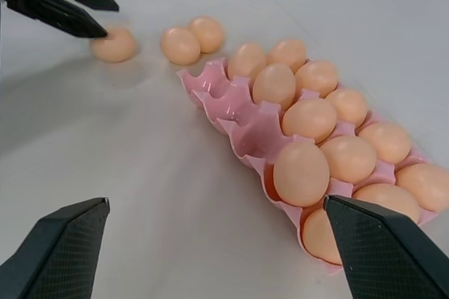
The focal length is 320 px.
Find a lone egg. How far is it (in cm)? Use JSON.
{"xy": [113, 45], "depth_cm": 34.9}
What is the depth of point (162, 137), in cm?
29.9
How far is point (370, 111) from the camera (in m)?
0.284
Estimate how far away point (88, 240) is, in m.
0.084
